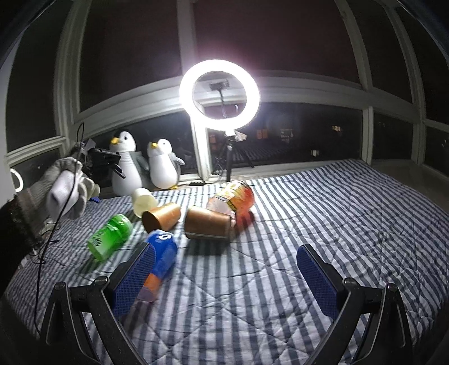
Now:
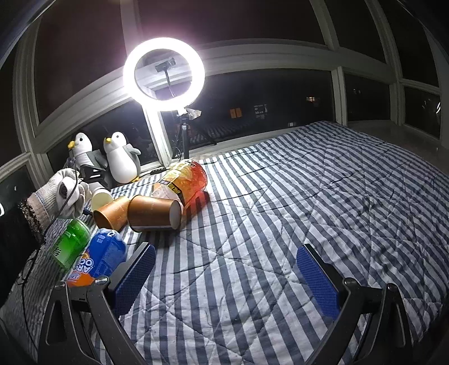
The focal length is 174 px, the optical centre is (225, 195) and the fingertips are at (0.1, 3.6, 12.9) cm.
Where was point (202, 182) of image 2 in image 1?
[251, 203]
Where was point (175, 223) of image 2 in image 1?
[227, 235]
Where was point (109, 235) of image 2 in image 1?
[165, 236]
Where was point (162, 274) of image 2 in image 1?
[216, 277]
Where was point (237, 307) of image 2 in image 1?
[283, 306]
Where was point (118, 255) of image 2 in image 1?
[172, 256]
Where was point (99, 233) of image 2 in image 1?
[156, 233]
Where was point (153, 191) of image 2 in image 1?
[207, 204]
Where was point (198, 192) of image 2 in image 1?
[245, 211]
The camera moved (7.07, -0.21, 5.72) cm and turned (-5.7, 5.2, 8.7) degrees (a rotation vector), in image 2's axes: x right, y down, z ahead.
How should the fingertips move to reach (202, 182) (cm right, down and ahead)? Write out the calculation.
In image 1: (251, 203)
Lens distortion: small
Without the rotation = (251, 203) rotated by (5.7, -5.2, -8.7) degrees = (235, 183)
Disparity in x = 235 - 202 = 33 px
Pixels from centre = 235 - 225 = 10 px
Depth = (focal length * move right - pixels from centre * move ahead) / disparity = (174 * 7.07 - 10 * 5.72) / 33 = (1230.18 - 57.2) / 33 = 1172.98 / 33 = 35.5 cm
Right of the camera = (x - centre x) * depth / focal length = (202 - 225) * 35.5 / 174 = -4.7 cm
Down from the camera = (y - centre y) * depth / focal length = (182 - 195) * 35.5 / 174 = -2.7 cm
From the fingertips = (right, down, depth) - fingertips = (-4.7, -2.7, 35.5) - (0.1, 3.6, 12.9) = (-4.8, -6.3, 22.6) cm
Between the fingers? no
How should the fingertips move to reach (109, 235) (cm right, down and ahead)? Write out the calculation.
In image 1: (165, 236)
Lens distortion: too large to triangulate
Depth by eye: about 23.3 cm
Right of the camera: about -19.0 cm
Down from the camera: about 6.6 cm
From the fingertips = (right, down, depth) - fingertips = (-19.0, 6.6, 23.3) - (0.1, 3.6, 12.9) = (-19.1, 3.0, 10.4) cm
Between the fingers? no
